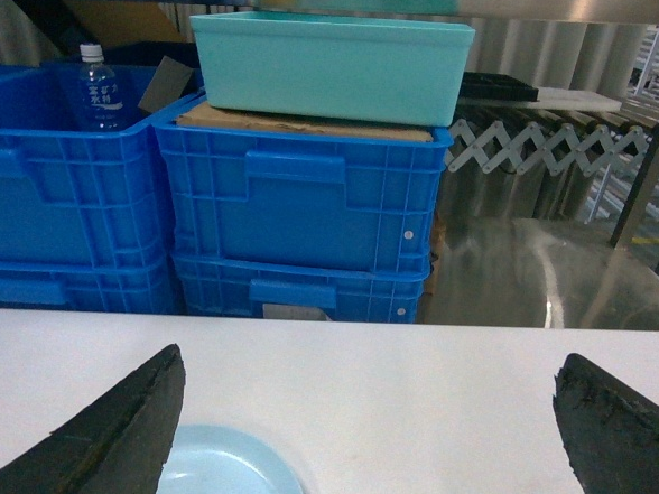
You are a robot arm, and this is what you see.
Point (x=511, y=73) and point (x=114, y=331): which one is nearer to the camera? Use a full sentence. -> From the camera's viewpoint, the closer of point (x=511, y=73) and point (x=114, y=331) is point (x=114, y=331).
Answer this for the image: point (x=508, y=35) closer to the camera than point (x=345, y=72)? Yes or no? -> no
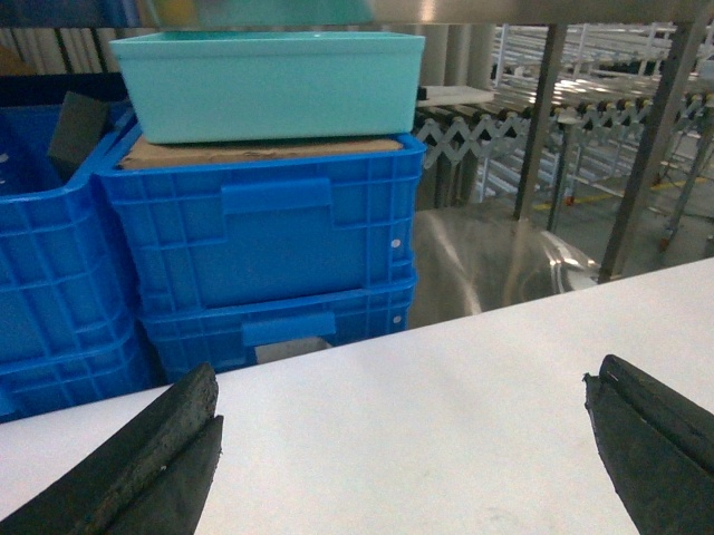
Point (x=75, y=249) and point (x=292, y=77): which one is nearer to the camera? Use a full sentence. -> From the camera's viewpoint, the closer of point (x=75, y=249) and point (x=292, y=77) is point (x=75, y=249).
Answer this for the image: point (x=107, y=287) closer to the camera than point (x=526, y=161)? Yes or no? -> yes
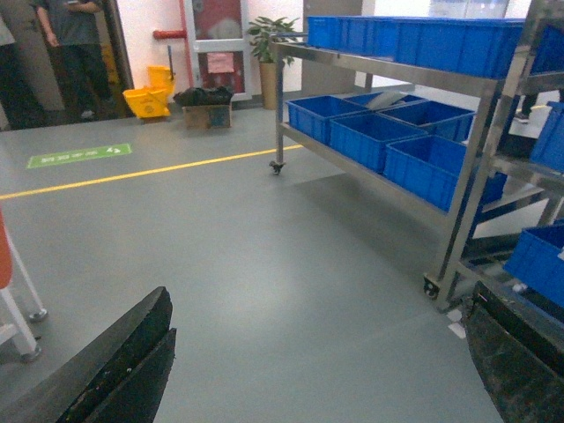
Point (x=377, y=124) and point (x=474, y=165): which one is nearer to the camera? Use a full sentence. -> From the camera's viewpoint, the closer of point (x=377, y=124) and point (x=474, y=165) is point (x=474, y=165).
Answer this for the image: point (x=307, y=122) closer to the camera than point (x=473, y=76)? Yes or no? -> no
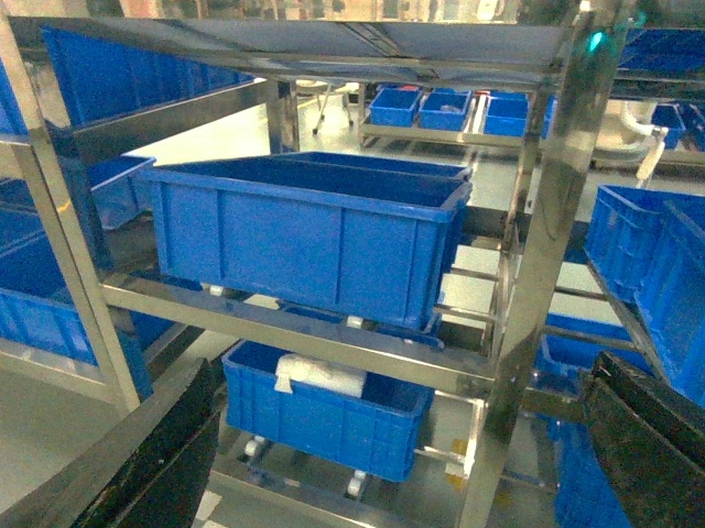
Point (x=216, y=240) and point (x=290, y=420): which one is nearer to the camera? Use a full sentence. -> From the camera's viewpoint, the closer of point (x=216, y=240) and point (x=290, y=420) is point (x=216, y=240).
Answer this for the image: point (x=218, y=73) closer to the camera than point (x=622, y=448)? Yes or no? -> no
